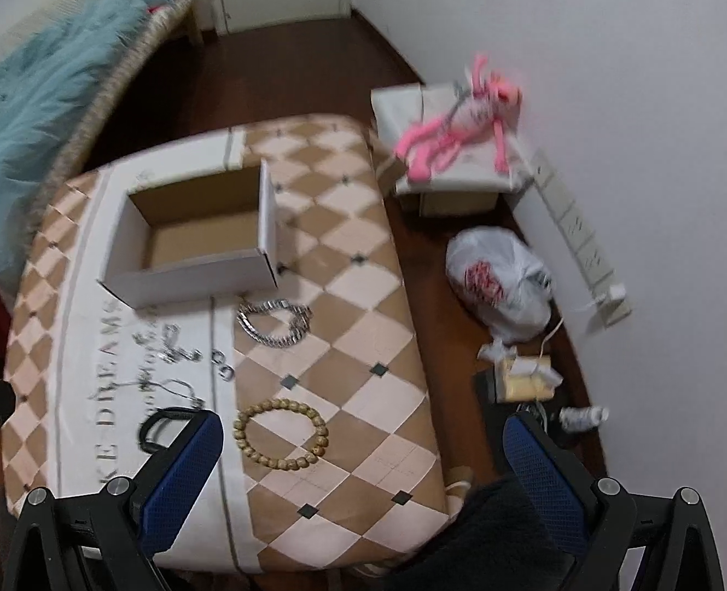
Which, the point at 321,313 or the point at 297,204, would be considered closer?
the point at 321,313

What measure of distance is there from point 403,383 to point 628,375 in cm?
57.0

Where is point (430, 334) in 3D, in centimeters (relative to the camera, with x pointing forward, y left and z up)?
(79.4, -16.0, -9.3)

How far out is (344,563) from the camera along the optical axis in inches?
8.98

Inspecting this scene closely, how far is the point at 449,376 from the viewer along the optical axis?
0.752 metres

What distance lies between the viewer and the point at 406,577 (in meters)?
0.227

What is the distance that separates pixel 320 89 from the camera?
126.6 centimetres

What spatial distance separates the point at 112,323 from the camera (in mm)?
311

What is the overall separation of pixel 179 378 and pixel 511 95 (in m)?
0.868

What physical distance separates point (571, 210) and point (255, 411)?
738 mm

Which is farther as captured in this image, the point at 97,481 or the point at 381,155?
the point at 381,155

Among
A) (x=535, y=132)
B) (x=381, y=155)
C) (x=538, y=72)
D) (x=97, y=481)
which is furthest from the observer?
(x=535, y=132)

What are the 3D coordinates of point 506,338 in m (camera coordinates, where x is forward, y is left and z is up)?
(0.769, -0.349, -0.101)

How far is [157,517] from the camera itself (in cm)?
5.8

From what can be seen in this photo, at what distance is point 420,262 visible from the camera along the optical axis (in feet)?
2.886

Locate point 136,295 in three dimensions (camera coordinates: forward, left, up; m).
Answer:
(0.297, 0.238, 0.004)

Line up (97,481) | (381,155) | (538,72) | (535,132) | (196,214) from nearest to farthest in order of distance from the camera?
1. (97,481)
2. (196,214)
3. (381,155)
4. (538,72)
5. (535,132)

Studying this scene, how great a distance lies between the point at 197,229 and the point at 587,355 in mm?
816

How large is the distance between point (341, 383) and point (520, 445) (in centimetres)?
22.4

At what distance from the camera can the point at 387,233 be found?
37.9 cm

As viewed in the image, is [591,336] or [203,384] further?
[591,336]

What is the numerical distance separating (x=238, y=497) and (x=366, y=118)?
1271mm

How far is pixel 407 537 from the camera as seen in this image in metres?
0.240
